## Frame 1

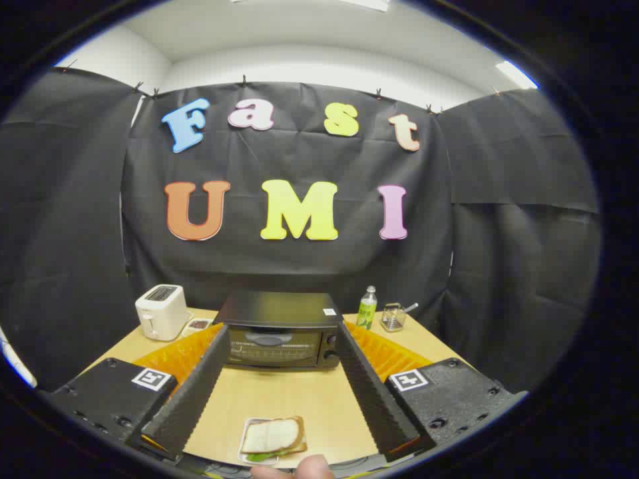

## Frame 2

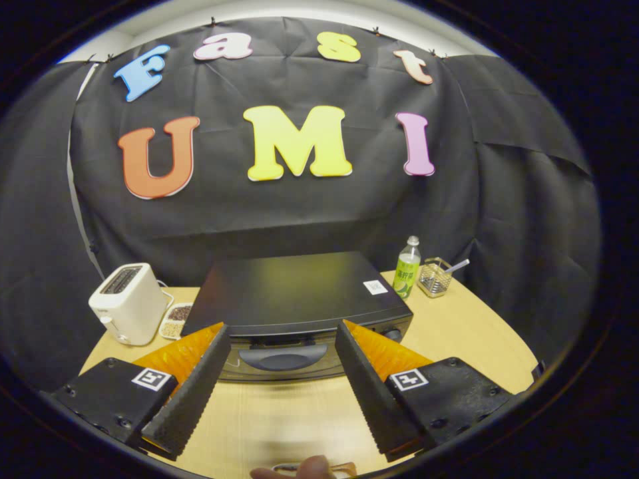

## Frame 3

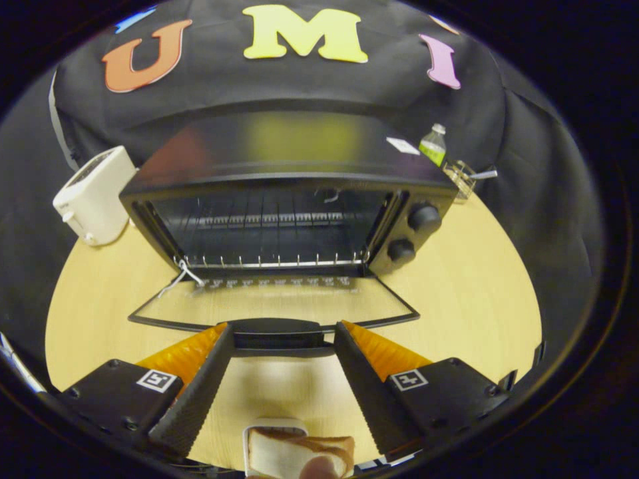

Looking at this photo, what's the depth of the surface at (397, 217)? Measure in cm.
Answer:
20.4 cm
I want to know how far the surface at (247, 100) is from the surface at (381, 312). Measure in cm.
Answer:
60.1 cm
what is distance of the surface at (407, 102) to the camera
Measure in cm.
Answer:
48.3 cm
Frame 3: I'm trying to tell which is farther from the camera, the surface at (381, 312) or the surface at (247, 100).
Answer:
the surface at (247, 100)
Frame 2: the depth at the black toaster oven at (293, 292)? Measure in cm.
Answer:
30.9 cm
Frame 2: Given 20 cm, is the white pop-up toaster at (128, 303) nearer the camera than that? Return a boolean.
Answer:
false
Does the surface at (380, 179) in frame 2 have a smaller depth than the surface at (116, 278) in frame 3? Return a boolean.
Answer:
false
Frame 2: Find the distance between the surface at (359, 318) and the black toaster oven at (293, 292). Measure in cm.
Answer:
10.8 cm
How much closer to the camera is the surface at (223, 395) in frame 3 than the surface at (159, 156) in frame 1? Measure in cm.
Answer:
56.0 cm
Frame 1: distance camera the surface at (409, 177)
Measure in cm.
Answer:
99.4 cm
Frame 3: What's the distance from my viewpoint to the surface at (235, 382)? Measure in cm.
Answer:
17.3 cm
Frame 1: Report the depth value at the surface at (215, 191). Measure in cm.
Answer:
81.6 cm
